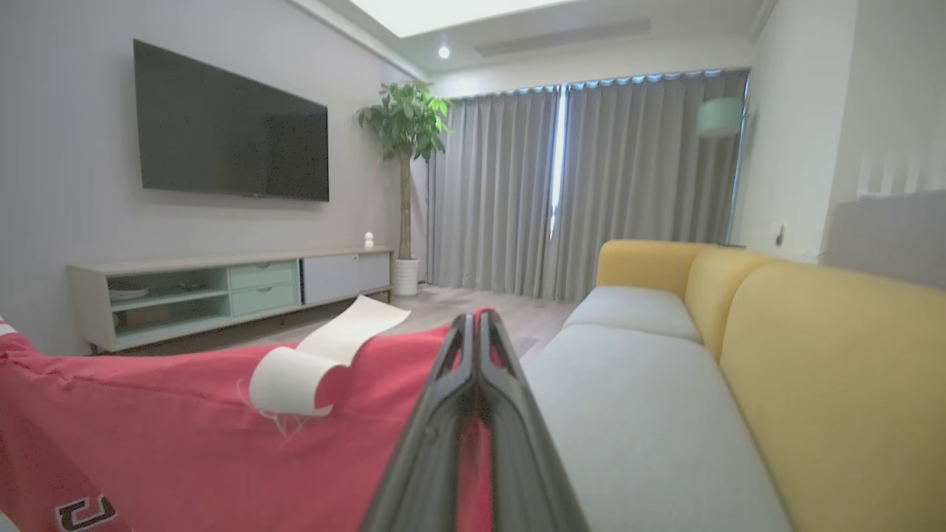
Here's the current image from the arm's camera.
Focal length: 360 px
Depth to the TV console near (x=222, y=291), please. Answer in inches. Roughly 76.9 inches.
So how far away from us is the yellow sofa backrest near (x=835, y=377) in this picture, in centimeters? I'd estimate 52.6 centimeters.
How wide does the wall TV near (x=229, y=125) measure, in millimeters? Probably around 714 millimeters.
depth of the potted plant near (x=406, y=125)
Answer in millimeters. Roughly 3152 millimeters from the viewpoint.
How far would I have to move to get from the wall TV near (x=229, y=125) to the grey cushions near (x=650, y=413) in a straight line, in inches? Approximately 100.2 inches.
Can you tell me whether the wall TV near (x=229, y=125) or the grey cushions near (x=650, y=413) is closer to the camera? Going with the grey cushions.
